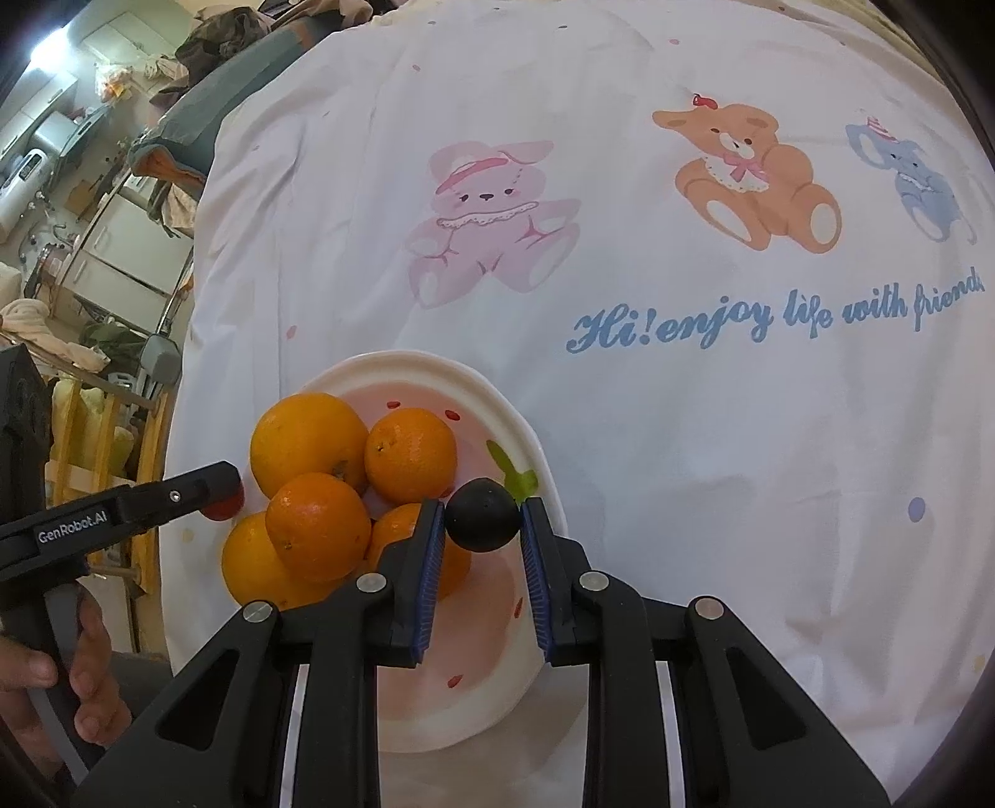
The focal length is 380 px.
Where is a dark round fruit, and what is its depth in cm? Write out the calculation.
Pixel: (483, 514)
Endpoints: (452, 540), (511, 494)
Apparent span = sqrt((511 - 452)^2 + (540 - 494)^2) = 75 px
Real span: about 2.4 cm
Depth = focal length * real span / apparent span = 380 * 2.4 / 75 = 12.2 cm
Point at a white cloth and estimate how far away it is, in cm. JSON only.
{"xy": [684, 435], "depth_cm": 13.2}
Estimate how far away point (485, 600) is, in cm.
14.7
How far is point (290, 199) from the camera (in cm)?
30.0
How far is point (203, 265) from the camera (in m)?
0.331
